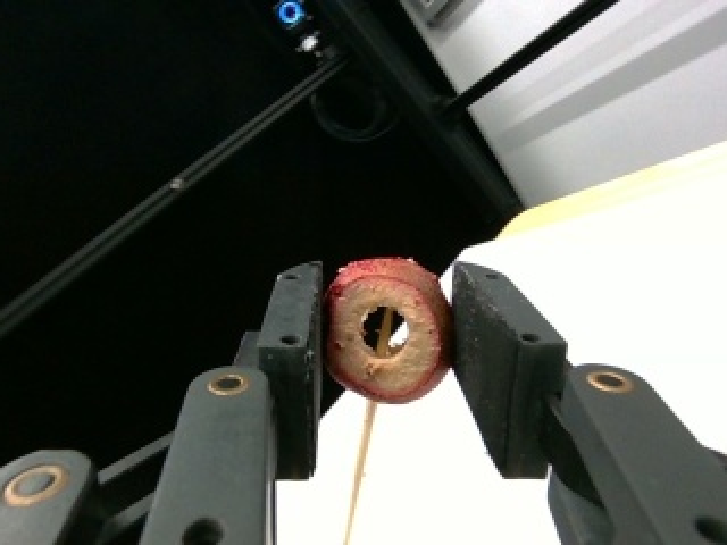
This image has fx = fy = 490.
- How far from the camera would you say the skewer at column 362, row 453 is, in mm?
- 396 millimeters
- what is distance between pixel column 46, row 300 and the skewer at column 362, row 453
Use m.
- 1.048 meters
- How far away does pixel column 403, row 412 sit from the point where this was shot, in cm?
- 40.7 centimeters
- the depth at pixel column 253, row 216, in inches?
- 54.4 inches
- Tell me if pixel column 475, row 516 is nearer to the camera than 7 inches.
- No
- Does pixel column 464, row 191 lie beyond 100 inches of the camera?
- No
